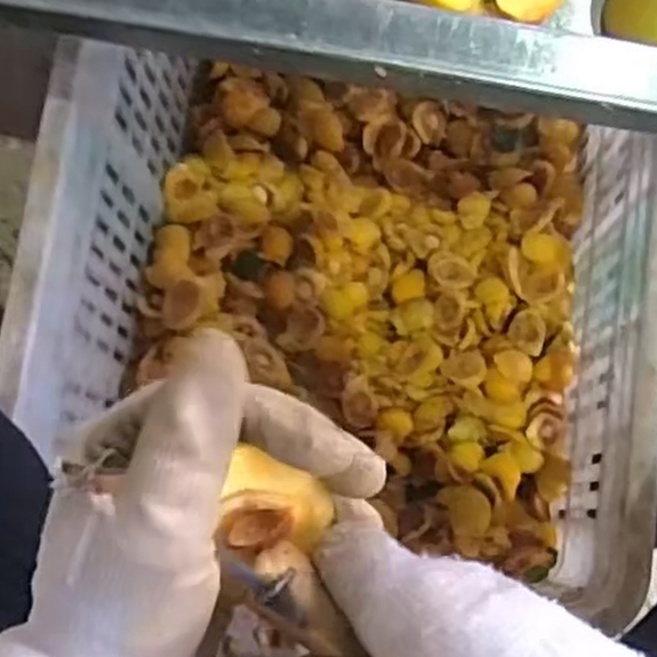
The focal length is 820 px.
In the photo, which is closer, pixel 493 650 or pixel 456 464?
pixel 493 650

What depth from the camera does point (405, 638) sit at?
0.222 m

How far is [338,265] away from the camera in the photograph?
0.716 metres

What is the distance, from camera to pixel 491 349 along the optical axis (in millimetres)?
649

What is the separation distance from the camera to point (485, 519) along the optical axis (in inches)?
22.62

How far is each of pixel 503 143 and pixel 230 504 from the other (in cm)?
53.2

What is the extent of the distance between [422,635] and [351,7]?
0.227m

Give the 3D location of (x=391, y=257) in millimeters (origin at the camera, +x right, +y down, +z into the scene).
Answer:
(57, -62, 735)

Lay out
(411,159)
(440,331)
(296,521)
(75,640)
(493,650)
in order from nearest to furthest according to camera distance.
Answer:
(493,650)
(75,640)
(296,521)
(440,331)
(411,159)

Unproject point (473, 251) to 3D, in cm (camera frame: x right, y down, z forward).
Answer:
(12.8, -6.7, 72.1)

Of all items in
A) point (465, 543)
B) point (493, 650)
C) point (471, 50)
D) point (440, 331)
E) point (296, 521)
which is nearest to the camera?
point (493, 650)

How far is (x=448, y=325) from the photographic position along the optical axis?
652 mm

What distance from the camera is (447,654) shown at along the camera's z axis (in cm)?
21.4

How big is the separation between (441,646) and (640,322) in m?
0.319

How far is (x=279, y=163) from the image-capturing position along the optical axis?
748 mm

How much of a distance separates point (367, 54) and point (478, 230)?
41.9cm

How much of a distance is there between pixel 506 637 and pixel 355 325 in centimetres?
47.9

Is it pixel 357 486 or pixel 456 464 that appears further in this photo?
pixel 456 464

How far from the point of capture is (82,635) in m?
0.242

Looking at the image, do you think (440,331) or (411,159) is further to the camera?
(411,159)

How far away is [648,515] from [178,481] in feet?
1.024

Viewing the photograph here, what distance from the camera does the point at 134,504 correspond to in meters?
0.236

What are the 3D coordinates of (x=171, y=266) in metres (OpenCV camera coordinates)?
(-0.122, -0.047, 0.681)
